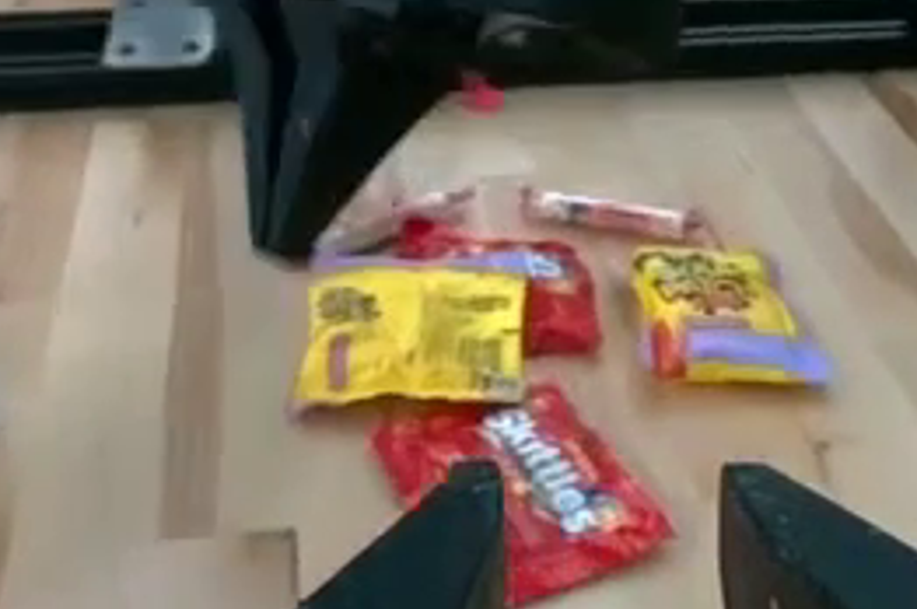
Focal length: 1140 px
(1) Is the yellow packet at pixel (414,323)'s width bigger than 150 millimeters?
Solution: no
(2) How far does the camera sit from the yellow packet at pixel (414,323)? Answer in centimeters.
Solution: It's 41.9 centimeters away.
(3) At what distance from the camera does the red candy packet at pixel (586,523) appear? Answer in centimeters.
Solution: I'd say 35.7 centimeters.
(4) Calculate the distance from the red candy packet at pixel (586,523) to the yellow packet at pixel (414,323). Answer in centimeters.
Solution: About 10.5 centimeters apart.
